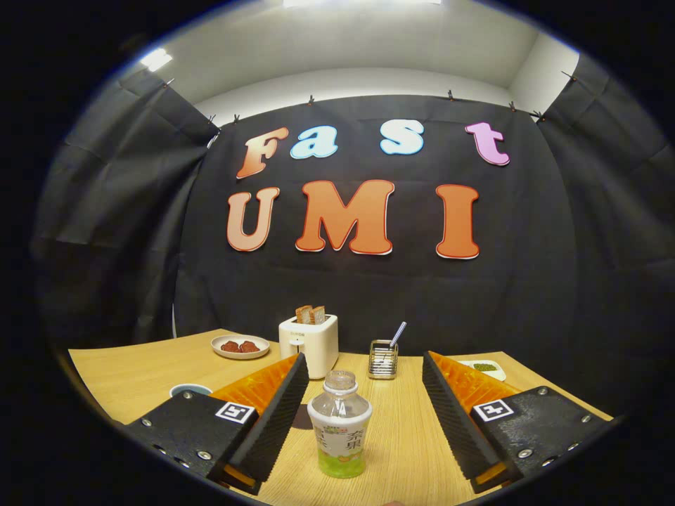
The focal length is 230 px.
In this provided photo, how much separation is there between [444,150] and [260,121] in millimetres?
962

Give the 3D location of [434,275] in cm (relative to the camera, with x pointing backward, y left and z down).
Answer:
(-69.5, -31.3, 8.4)

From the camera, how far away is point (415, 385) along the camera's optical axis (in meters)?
0.46

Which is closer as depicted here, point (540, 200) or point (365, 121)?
point (540, 200)

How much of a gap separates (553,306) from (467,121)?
0.94 m

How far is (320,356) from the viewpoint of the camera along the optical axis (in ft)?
1.70

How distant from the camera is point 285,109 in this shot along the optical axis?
994 millimetres

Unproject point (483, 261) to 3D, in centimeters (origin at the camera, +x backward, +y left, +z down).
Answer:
(-65.6, -48.2, 2.7)

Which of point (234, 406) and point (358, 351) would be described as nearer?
point (234, 406)

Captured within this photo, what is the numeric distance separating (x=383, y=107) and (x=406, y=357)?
1.17m

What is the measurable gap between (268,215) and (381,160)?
19.68 inches

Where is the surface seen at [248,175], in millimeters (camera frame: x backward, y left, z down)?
(-959, 419, -411)

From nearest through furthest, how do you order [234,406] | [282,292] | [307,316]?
[234,406] < [307,316] < [282,292]

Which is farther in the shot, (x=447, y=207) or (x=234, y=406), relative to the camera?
(x=447, y=207)

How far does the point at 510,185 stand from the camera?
64.9 centimetres

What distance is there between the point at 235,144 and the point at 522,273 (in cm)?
147.7

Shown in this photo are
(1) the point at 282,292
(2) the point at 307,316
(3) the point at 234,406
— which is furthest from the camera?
(1) the point at 282,292

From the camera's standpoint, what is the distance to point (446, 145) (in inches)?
28.84

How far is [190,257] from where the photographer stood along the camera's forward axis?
99.5cm

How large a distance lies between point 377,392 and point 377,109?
1.20m

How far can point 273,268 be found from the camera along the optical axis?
2.794 ft

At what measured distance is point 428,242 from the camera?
2.334ft

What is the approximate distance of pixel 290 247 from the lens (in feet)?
2.76
